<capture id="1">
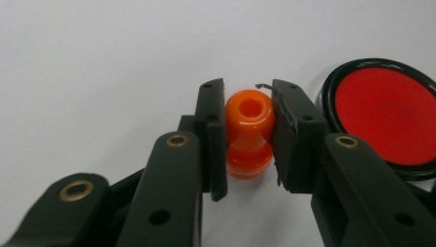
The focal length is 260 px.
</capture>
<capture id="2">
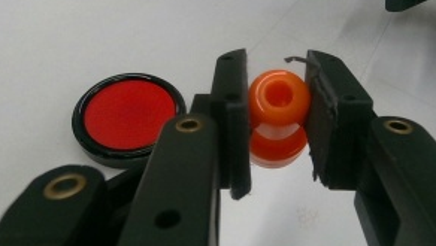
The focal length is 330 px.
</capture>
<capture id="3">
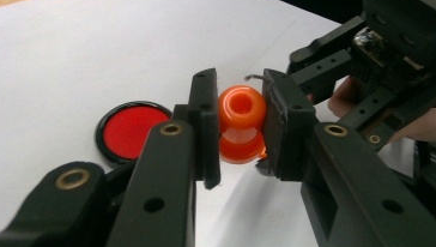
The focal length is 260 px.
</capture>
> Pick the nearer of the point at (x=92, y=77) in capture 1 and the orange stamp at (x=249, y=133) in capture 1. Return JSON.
{"value": "orange stamp at (x=249, y=133) in capture 1"}
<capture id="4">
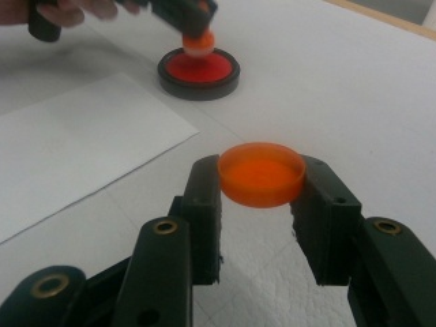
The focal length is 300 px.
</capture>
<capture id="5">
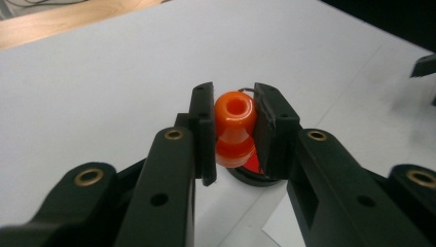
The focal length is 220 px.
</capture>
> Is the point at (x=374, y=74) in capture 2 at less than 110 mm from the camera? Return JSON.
{"value": false}
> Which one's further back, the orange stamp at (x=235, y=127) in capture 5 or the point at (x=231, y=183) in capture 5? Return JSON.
{"value": "point at (x=231, y=183) in capture 5"}
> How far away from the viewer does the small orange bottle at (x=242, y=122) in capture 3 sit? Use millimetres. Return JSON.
{"value_mm": 99}
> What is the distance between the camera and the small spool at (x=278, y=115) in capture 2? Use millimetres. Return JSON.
{"value_mm": 100}
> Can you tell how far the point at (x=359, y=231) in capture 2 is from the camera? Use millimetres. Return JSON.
{"value_mm": 187}
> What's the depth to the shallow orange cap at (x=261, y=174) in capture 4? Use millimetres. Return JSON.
{"value_mm": 83}
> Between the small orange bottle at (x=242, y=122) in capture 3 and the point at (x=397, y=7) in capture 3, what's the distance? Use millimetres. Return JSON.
{"value_mm": 102}
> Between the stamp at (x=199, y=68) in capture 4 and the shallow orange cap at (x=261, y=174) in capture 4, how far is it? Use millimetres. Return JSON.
{"value_mm": 184}
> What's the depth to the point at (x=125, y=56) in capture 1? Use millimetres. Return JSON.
{"value_mm": 154}
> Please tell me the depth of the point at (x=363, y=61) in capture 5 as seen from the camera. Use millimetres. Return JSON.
{"value_mm": 340}
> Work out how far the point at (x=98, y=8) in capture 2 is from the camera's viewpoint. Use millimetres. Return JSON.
{"value_mm": 290}
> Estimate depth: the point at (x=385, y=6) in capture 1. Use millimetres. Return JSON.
{"value_mm": 178}
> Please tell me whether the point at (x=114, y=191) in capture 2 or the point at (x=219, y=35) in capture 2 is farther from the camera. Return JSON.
{"value": "point at (x=219, y=35) in capture 2"}
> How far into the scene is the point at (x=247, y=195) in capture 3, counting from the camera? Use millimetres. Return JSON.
{"value_mm": 205}
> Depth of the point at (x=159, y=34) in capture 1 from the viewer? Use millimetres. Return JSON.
{"value_mm": 162}
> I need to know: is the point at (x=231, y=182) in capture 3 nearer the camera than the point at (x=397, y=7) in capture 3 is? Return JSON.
{"value": false}
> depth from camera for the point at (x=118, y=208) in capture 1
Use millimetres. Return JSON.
{"value_mm": 69}
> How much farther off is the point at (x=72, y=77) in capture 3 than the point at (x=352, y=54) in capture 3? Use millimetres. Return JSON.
{"value_mm": 91}
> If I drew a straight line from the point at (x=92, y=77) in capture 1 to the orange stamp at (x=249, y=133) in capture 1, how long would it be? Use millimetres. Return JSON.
{"value_mm": 98}
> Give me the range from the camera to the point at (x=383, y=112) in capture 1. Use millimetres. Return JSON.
{"value_mm": 124}
